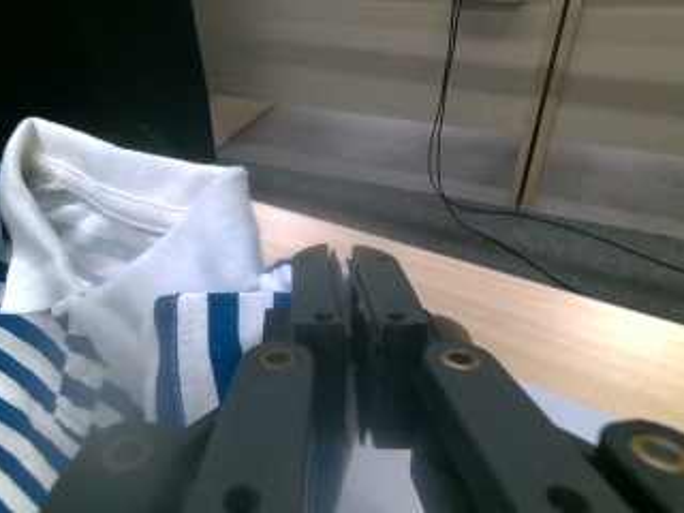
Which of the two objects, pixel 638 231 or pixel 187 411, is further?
pixel 638 231

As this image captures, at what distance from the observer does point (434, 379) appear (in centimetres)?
6.8

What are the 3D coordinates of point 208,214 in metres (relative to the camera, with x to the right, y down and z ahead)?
(-0.040, -0.013, 0.137)

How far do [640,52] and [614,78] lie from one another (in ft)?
0.218

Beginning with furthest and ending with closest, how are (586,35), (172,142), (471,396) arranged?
(172,142)
(586,35)
(471,396)

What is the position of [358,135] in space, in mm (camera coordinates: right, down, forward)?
(57, -468, 1810)

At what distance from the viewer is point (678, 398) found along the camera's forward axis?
276mm

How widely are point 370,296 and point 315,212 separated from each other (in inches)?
55.36

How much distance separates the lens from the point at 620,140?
3.884ft

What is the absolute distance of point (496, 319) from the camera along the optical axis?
32.6 cm

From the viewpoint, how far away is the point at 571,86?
3.810ft

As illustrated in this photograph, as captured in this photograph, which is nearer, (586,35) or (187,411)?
(187,411)

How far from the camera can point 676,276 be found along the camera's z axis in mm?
1211

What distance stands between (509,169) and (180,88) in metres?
1.043

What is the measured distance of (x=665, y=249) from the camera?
4.190 ft

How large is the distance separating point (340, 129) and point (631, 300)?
45.50 inches

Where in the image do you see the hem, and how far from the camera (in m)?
[210,321], 0.095 m

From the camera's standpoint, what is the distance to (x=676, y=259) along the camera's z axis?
1.252 meters
